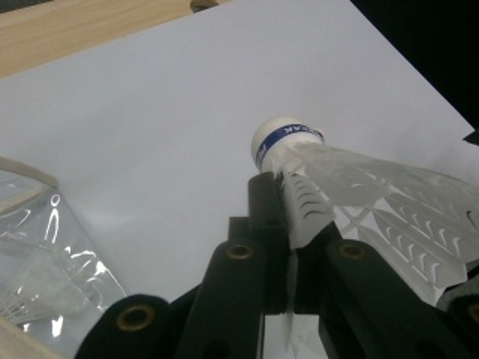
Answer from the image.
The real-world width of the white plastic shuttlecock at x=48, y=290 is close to two inches.
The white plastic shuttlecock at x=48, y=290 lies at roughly eleven inches from the camera.
